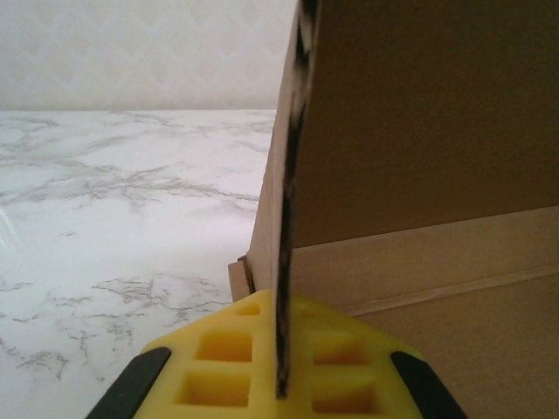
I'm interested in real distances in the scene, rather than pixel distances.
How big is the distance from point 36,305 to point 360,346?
215mm

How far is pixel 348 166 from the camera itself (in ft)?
0.383

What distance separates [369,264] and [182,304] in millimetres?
114

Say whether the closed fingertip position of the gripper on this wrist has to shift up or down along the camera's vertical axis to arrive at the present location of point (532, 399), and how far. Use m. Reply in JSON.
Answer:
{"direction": "down", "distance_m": 0.058}

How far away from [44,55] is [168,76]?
16.1 cm

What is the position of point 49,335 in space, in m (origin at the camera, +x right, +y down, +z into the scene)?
(-0.127, 0.071, 0.188)

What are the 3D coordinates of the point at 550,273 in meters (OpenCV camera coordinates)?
(0.173, 0.042, 0.215)

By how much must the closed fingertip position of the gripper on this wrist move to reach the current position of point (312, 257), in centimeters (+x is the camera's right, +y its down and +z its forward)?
(1.5, -0.6, 6.8)

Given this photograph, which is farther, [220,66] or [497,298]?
[220,66]

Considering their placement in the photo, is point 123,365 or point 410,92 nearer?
point 410,92

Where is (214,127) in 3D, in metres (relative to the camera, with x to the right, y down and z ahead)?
(-0.081, -0.102, 0.434)

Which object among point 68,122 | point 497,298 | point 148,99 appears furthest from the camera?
point 148,99

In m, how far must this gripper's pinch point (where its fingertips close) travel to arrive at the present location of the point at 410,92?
0.073

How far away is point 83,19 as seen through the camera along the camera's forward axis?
16.79 inches

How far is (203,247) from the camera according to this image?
249mm

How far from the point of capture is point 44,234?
10.20 inches

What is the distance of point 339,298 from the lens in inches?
7.10

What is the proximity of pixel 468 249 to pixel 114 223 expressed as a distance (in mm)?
249

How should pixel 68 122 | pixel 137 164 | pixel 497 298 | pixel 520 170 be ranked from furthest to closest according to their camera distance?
pixel 68 122 → pixel 137 164 → pixel 497 298 → pixel 520 170

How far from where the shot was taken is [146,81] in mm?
475

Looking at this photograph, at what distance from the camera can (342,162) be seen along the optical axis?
0.115 metres

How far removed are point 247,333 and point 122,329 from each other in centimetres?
15.1

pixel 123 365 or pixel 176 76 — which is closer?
pixel 123 365

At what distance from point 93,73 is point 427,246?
1.586ft

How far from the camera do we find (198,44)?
0.449 meters

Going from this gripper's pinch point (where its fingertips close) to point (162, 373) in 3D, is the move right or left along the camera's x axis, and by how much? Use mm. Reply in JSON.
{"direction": "left", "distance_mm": 21}

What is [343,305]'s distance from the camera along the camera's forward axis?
0.604 feet
